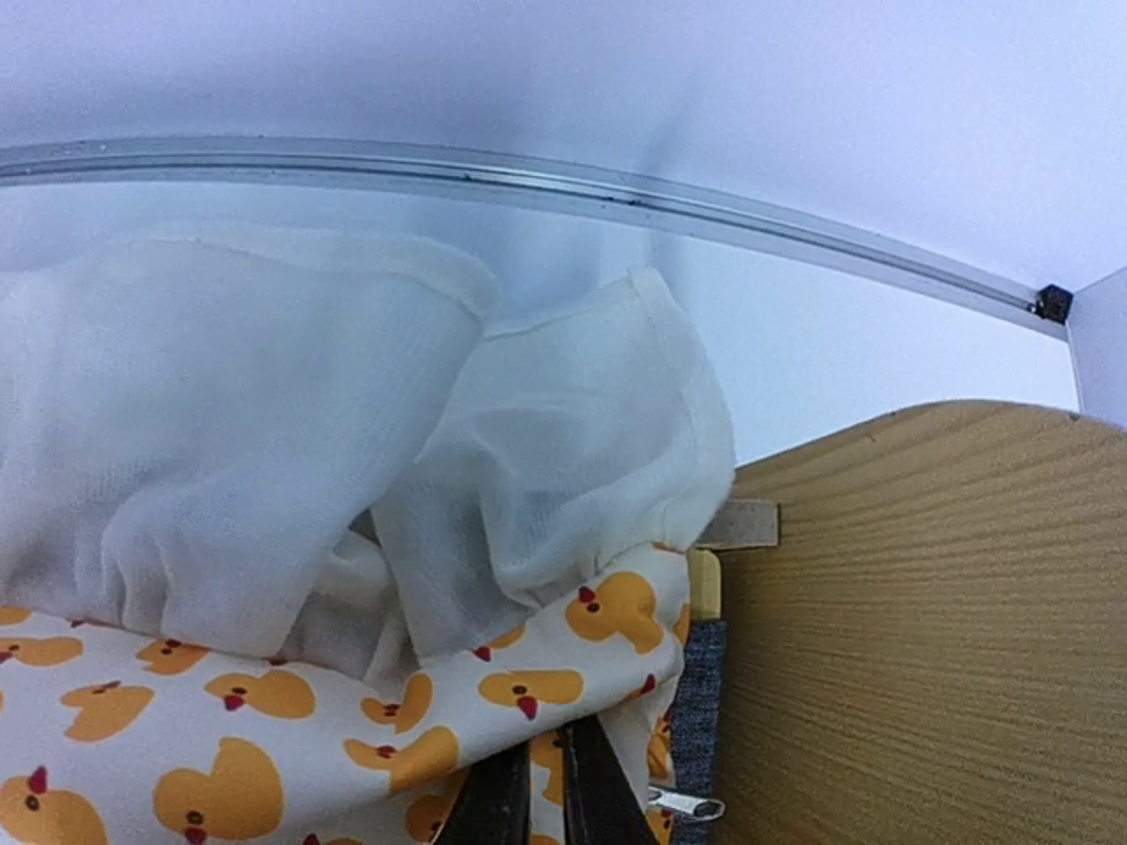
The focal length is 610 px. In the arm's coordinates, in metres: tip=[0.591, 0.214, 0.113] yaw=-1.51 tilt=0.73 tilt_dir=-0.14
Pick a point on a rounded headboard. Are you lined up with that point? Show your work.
Rounded headboard: at (916, 617)
Where the gripper would land if it went straight down: (494, 655)
Offset right in the image ≈ 0.054 m
Offset up in the image ≈ 0.017 m
Image right, in the arm's axes = (cos(yaw), sin(yaw)) = (cos(-1.51), sin(-1.51)) = (0.061, -0.998)
Image up, in the arm's axes = (-sin(yaw), cos(yaw)) = (0.998, 0.061)
Move = offset right * image right + offset up * image up = 0.054 * (0.061, -0.998) + 0.017 * (0.998, 0.061) = (0.020, -0.053) m
Target = tip + move = (0.591, 0.214) + (0.020, -0.053) = (0.611, 0.161) m
Length of the move = sqrt(0.020^2 + (-0.053)^2) = 0.057 m
Lined up (within 0.02 m)? 0.057 >= 0.02, so no
